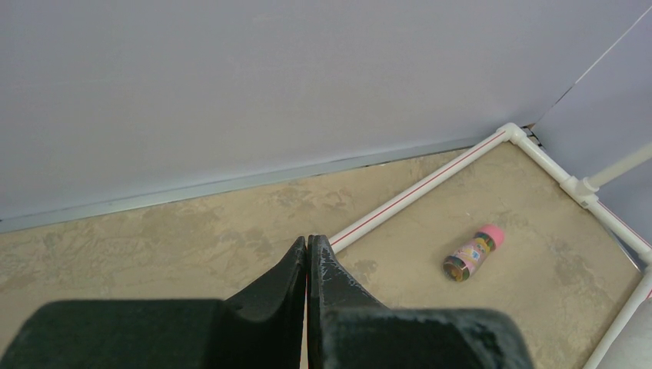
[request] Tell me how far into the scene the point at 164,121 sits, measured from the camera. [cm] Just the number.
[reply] 42.6
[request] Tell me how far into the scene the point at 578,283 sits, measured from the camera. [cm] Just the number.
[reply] 58.1
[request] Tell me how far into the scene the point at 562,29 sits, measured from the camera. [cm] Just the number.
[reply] 54.7
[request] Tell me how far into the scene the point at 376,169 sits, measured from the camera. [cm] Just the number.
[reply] 63.3
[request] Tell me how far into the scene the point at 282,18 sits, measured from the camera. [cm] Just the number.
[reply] 36.1
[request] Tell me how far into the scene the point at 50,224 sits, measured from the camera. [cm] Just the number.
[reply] 46.9
